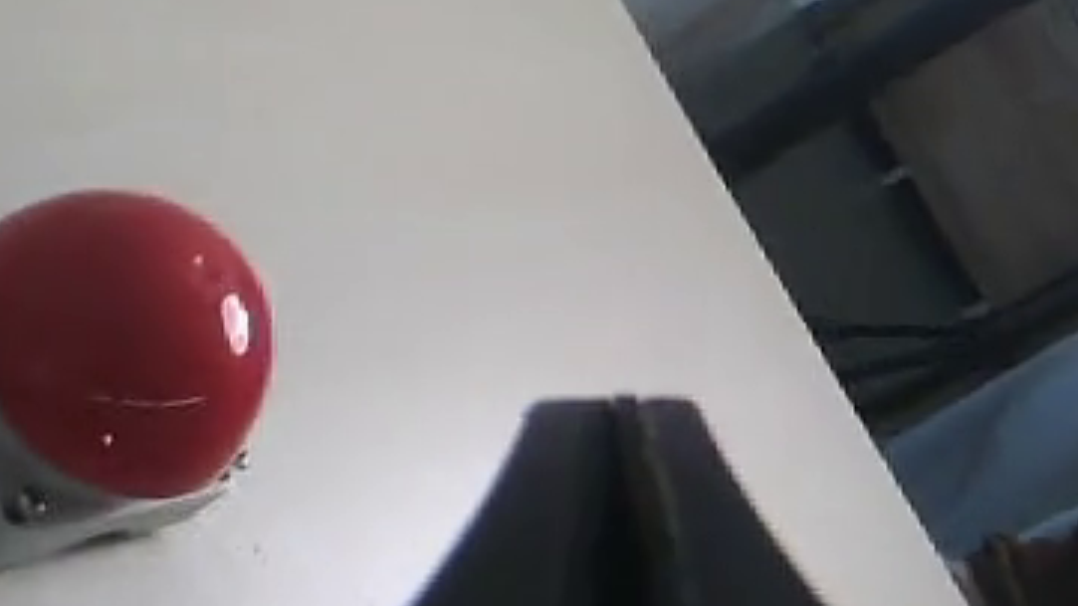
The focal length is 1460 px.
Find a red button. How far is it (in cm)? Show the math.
Pixel: (117, 326)
Edges: (116, 192), (116, 494)
Size in the image = 494 - 192 = 302 px
Real size ≈ 7.9 cm
Depth = focal length · real size / size in the image = 1460 · 7.9 / 302 = 38.2 cm
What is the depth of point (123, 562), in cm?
42.1
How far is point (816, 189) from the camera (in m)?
3.375
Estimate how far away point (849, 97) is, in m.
2.372
